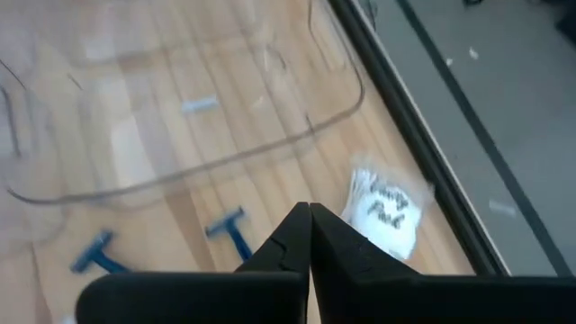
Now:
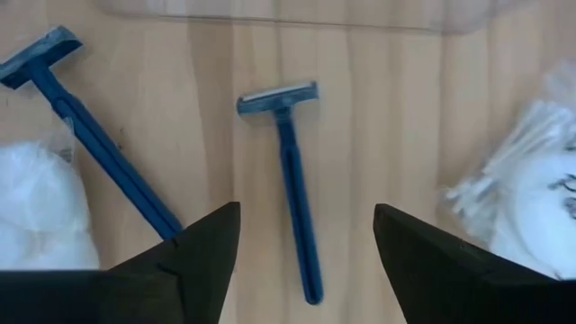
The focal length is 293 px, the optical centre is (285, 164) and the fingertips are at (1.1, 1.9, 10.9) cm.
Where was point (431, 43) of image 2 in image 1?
[293, 165]
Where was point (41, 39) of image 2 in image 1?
[95, 239]
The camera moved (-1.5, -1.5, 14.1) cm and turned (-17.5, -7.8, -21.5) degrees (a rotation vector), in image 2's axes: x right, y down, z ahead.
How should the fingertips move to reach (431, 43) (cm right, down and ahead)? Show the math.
Same point in image 1: (293, 165)
Lens distortion: small
With the camera's turn undone = (293, 165) rotated by (17.5, 7.8, 21.5) degrees = (350, 85)
Shift in x = 350 - 431 = -81 px
Pixels from centre = 350 - 285 = 65 px
Depth = (focal length * move right - pixels from centre * move ahead) / shift = (293 * (-1.5) - 65 * 14.1) / (-81) = (-439.5 - 916.5) / (-81) = -1356 / (-81) = 16.7 cm
Right of the camera = (x - centre x) * depth / focal length = (431 - 285) * 16.7 / 293 = 8.3 cm
Down from the camera = (y - centre y) * depth / focal length = (43 - 164) * 16.7 / 293 = -6.9 cm
Offset = (right, down, depth) - fingertips = (8.3, -6.9, 16.7) - (1.1, 1.9, 10.9) = (7.2, -8.8, 5.8) cm
Would the fingertips close on that exact spot? no
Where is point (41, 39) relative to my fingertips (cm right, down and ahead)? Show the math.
Same point in image 1: (95, 239)
Lens distortion: small
With the camera's turn undone = (95, 239) rotated by (17.5, 7.8, 21.5) degrees = (149, 86)
Shift in x = 149 - 41 = 108 px
Pixels from centre = 149 - 285 = -136 px
Depth = (focal length * move right - pixels from centre * move ahead) / shift = (293 * (-1.5) - (-136) * 14.1) / 108 = (-439.5 - (-1917.6)) / 108 = 1478.1 / 108 = 13.7 cm
Right of the camera ~ -11.5 cm
Down from the camera ~ -6.0 cm
Offset = (right, down, depth) - fingertips = (-11.5, -6.0, 13.7) - (1.1, 1.9, 10.9) = (-12.6, -7.9, 2.8) cm
Would the fingertips close on that exact spot? no
